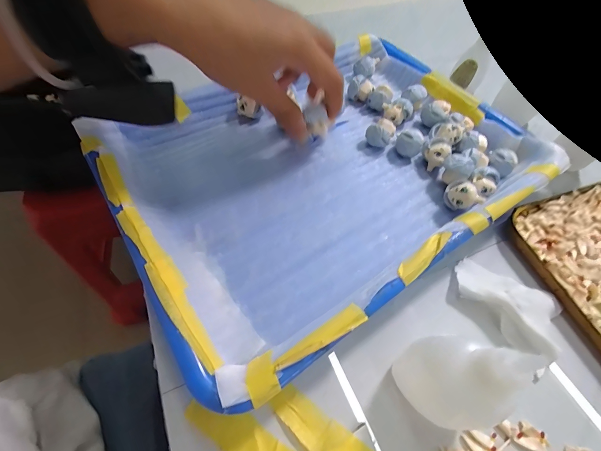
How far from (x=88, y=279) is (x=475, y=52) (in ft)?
2.94

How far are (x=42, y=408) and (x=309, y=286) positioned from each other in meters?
0.26

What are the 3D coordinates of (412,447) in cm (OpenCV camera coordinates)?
(6.2, 12.2, 16.1)

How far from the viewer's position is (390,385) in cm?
17.7

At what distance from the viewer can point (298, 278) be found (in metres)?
0.21

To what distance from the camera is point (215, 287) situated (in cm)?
19.9

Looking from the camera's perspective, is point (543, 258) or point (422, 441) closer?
point (422, 441)

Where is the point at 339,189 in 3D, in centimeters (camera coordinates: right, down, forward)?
(3.3, -3.0, 24.5)

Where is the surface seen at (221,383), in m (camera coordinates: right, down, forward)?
(-0.040, 0.079, 0.146)

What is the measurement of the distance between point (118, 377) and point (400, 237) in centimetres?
33.6

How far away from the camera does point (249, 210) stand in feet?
0.77

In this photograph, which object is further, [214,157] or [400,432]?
[214,157]

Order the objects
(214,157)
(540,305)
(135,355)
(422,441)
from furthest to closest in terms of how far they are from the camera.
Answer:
(135,355) → (214,157) → (540,305) → (422,441)

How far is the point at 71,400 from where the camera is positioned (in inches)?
10.49

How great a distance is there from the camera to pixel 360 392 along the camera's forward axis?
173 mm

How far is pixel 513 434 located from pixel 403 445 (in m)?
0.06

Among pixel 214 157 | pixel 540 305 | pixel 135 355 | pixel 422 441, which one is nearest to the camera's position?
pixel 422 441

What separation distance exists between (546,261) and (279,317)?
0.647 ft

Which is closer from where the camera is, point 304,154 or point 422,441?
point 422,441

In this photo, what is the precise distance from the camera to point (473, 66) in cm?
31.7

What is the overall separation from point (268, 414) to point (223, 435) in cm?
2.6

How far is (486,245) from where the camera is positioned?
0.764ft

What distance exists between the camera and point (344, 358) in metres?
0.18
